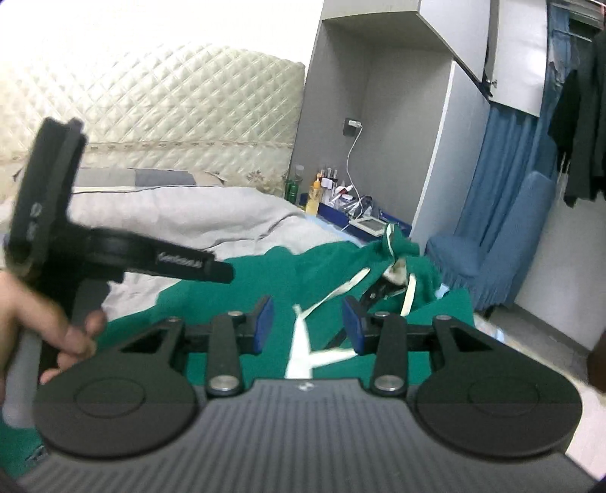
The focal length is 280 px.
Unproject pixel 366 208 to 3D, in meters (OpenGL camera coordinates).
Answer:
(0.295, 0.122, -1.351)

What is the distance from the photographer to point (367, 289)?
0.474 metres

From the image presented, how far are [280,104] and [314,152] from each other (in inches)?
13.03

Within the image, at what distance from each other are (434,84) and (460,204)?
0.753 meters

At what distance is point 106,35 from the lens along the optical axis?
0.622 m

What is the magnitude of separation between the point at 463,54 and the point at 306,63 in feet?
2.665

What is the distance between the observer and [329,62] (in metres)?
1.232

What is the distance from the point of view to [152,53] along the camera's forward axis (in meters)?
0.771

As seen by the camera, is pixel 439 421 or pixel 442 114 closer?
pixel 439 421

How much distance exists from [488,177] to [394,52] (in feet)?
3.036

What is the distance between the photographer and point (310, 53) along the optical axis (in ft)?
3.773

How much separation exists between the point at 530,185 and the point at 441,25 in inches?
31.83

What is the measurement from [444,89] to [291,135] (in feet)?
2.542

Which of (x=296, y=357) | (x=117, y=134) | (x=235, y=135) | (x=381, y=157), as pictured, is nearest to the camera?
(x=296, y=357)

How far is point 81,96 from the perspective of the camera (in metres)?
0.678

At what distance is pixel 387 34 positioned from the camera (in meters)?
1.025

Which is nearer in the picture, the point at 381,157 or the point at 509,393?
the point at 509,393

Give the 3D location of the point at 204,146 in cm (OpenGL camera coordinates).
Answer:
(-40.8, 34.9, -104.7)

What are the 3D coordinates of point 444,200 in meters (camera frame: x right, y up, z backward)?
(0.751, 0.179, -1.396)

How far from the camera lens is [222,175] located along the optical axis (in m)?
1.145

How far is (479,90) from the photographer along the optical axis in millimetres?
1248

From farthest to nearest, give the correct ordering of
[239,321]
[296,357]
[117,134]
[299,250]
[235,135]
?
[235,135] > [117,134] > [299,250] > [296,357] > [239,321]

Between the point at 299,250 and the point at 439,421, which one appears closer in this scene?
the point at 439,421
